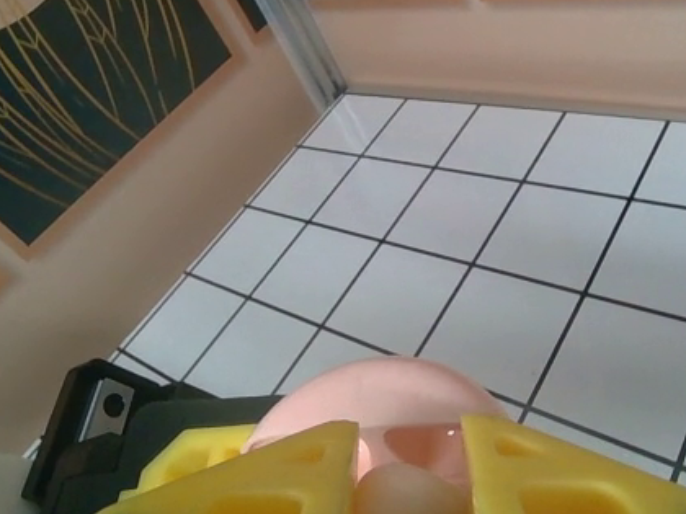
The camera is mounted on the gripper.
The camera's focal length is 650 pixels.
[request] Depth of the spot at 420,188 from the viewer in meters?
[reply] The range from the camera to the spot at 420,188 is 0.633 m.
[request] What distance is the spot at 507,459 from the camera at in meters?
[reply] From the look of it, the spot at 507,459 is 0.076 m from the camera.
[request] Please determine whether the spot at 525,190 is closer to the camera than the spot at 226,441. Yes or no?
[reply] No
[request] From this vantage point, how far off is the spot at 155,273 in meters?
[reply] The distance from the camera to the spot at 155,273 comes out to 0.745 m.
